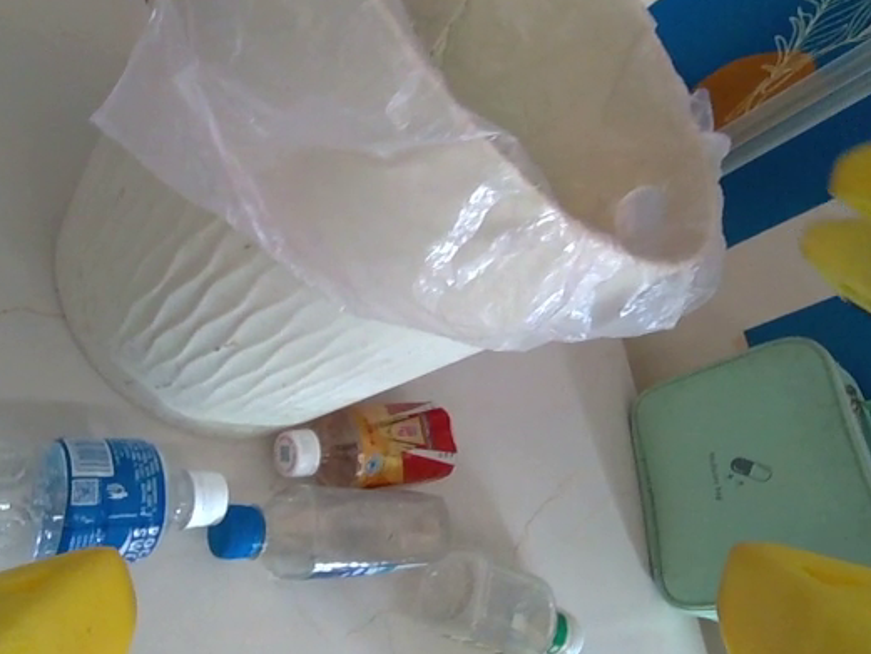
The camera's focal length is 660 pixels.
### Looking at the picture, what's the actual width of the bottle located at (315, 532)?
5.1 cm.

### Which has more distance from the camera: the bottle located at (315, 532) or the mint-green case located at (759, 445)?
The mint-green case.

